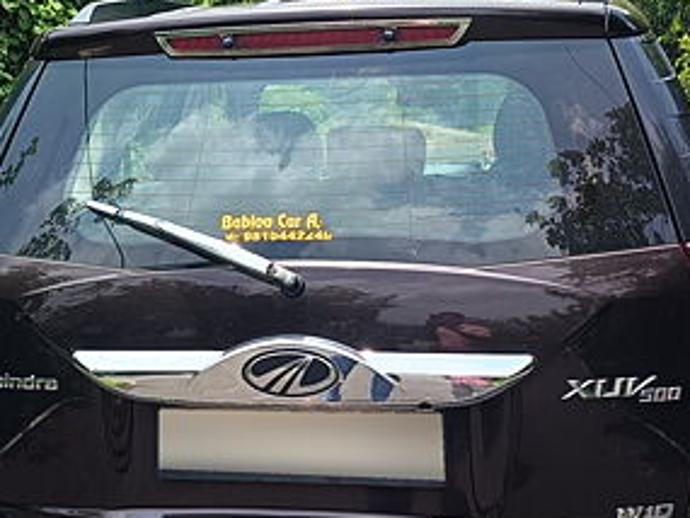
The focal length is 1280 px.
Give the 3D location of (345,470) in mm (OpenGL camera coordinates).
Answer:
(-1, -410, -2478)

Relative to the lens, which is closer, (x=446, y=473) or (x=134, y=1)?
(x=446, y=473)

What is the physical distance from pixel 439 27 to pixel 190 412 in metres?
0.94

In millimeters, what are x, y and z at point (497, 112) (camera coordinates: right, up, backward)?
(307, 296, -2661)

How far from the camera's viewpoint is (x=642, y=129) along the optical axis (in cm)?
262

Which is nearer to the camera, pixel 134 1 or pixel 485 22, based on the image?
pixel 485 22

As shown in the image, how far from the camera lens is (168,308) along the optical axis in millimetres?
2543

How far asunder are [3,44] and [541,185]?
10.5 m

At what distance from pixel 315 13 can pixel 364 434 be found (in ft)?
2.95

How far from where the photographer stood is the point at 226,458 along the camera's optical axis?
8.27 ft

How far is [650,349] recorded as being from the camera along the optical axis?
244cm

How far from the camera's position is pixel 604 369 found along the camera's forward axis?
8.00 ft

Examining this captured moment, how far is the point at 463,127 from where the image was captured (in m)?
2.65

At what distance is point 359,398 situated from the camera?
2440 mm

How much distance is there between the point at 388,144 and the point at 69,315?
2.45 feet

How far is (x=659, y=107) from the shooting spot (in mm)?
2664

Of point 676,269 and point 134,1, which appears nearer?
point 676,269

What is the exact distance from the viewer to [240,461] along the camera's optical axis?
252 cm

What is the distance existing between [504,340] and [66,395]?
0.89 metres

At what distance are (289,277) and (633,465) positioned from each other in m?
0.74

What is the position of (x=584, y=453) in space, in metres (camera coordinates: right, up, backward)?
(0.45, -0.37, -2.44)
